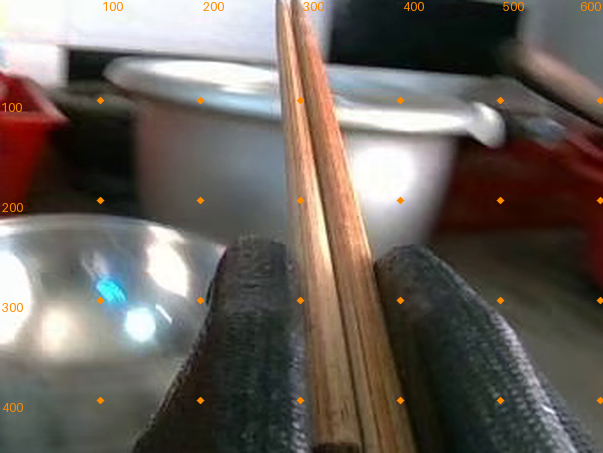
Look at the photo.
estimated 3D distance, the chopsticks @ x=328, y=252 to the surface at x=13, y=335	8.1 in
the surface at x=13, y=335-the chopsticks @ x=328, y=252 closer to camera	the chopsticks @ x=328, y=252
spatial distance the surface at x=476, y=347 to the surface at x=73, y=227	10.1 in
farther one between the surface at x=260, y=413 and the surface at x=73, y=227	the surface at x=73, y=227
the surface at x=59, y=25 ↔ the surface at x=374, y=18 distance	13.9 in
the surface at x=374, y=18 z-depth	32.6 in
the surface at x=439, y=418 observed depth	2.6 in
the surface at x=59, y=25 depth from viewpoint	27.1 in
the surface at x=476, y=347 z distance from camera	2.8 in
